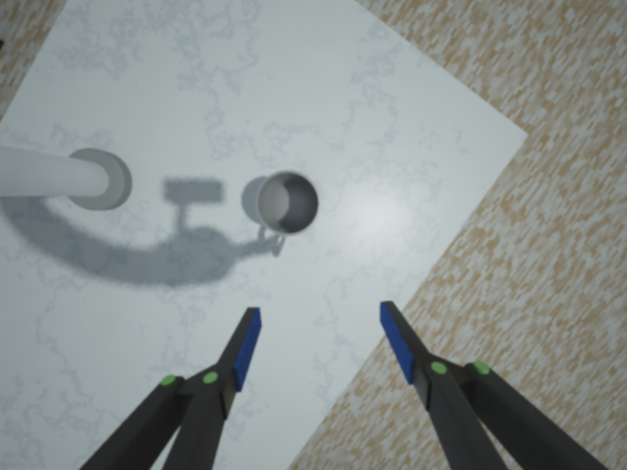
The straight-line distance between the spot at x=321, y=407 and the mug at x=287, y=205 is 350 mm.
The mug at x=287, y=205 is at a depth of 378 mm.
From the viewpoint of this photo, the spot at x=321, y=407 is 420 mm away.
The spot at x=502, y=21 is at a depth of 1090 mm.
